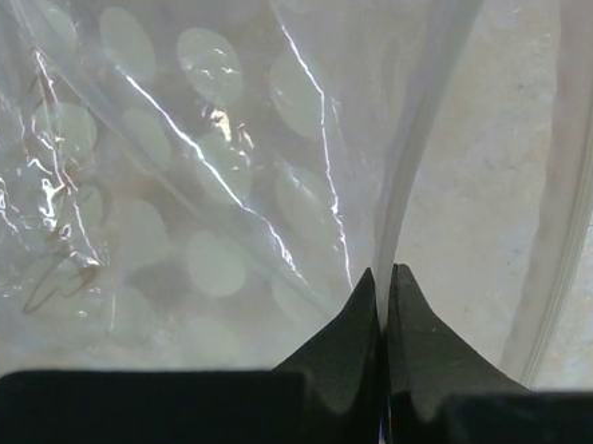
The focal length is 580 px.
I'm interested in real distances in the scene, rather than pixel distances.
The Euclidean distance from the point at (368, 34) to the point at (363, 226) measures 9.2 centimeters.
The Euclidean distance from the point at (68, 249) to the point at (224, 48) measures 12.1 centimeters.
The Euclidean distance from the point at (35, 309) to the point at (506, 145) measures 24.3 centimeters.
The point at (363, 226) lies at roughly 28.4 centimeters from the camera.
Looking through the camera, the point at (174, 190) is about 28.6 centimeters away.
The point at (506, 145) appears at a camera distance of 26.9 centimeters.
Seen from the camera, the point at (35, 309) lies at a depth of 30.4 centimeters.
